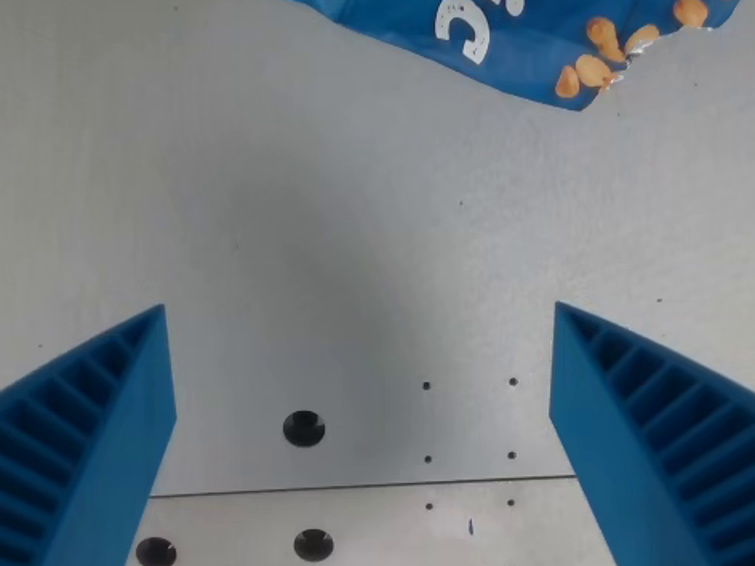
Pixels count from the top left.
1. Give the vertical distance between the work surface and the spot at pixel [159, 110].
0.0 in
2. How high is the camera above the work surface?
13.8 in
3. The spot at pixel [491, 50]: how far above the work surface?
0.9 in
